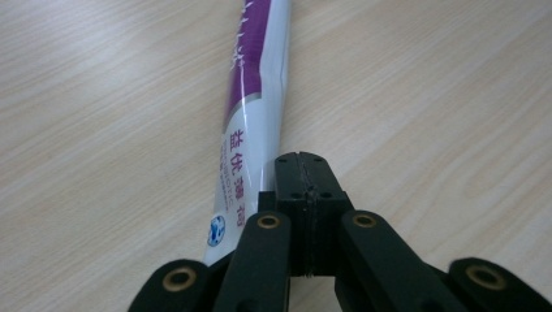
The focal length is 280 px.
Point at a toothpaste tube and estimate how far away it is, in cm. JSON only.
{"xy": [251, 130], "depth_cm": 10.9}
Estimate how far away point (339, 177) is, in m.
0.136
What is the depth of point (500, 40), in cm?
18.2
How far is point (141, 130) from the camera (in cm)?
15.0
